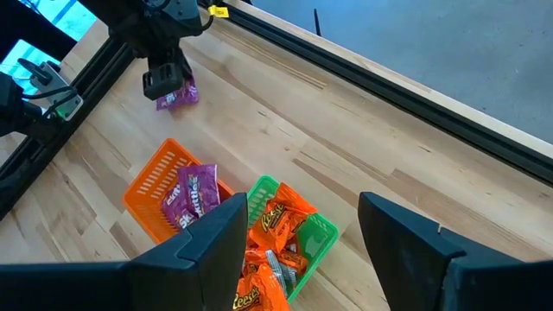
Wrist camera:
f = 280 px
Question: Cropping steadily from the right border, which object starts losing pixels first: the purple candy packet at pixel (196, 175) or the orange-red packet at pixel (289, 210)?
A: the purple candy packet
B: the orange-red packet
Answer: B: the orange-red packet

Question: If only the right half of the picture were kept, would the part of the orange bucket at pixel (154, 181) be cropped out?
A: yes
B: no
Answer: A: yes

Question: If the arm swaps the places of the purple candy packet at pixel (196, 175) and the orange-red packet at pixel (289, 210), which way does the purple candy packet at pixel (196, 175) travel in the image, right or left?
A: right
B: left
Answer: A: right

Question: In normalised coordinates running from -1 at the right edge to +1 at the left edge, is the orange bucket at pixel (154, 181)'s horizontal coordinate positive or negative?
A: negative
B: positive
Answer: B: positive

